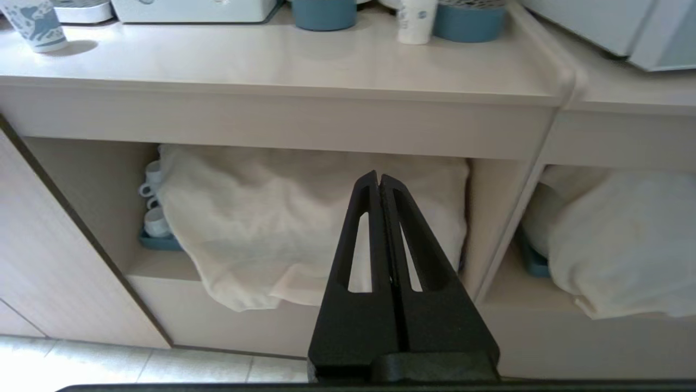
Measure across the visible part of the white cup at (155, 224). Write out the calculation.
Physical span ≈ 7.2 cm
Opposite edges: (150, 210), (160, 237)
Span in the image = √((160 − 150)² + (237 − 210)²) = 29 px
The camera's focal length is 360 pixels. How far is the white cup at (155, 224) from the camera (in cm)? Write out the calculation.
Distance from the camera = focal length × physical span / span in the image = 360 × 7.2 / 29 = 89.4 cm
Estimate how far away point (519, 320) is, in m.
0.800
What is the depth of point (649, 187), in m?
0.643
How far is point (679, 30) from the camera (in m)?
0.433
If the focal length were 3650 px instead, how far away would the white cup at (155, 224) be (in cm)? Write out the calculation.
Distance from the camera = focal length × physical span / span in the image = 3650 × 7.2 / 29 = 906.2 cm
